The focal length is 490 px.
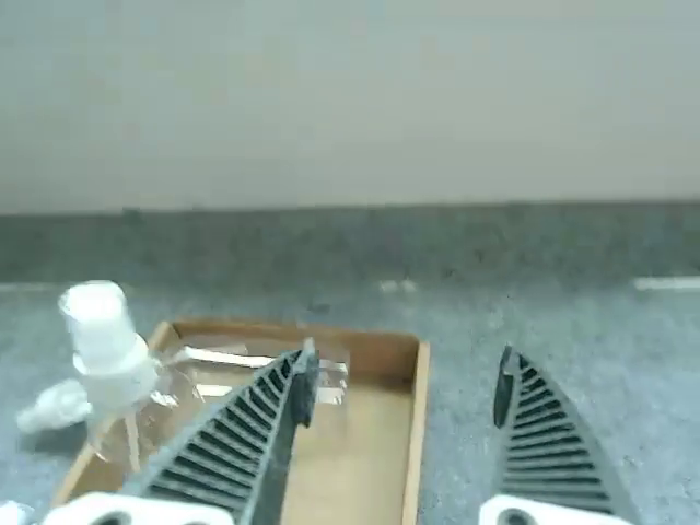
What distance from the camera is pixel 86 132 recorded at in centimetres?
40.0

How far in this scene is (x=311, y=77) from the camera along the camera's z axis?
1.150 ft

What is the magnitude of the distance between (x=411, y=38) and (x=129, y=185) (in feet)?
0.888

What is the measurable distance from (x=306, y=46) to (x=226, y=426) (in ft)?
0.986

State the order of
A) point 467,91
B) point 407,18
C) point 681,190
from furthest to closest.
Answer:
point 681,190
point 467,91
point 407,18

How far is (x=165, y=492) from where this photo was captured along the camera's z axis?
7.9cm

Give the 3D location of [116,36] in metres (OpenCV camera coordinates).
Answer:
(-0.171, -0.157, 0.343)

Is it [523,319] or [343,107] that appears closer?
[523,319]

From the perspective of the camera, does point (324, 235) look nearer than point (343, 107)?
No

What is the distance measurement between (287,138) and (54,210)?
242mm

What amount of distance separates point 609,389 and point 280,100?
0.289 m

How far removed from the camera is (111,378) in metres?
0.225

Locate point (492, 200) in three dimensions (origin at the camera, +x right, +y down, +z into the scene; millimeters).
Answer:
(108, -52, 410)

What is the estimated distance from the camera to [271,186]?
0.420 m

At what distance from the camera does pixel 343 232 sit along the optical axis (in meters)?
0.398

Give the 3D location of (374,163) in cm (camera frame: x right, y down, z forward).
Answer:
(0.9, -8.0, 39.5)

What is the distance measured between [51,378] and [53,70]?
22.5cm

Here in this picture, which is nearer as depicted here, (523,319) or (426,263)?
(523,319)

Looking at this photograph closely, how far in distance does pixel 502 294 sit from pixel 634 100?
0.162 metres

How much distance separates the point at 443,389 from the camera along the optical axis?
0.285 metres

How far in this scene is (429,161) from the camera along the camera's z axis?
0.390 meters

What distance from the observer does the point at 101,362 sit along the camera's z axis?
0.724ft

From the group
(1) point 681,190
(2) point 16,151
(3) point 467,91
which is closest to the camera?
(3) point 467,91
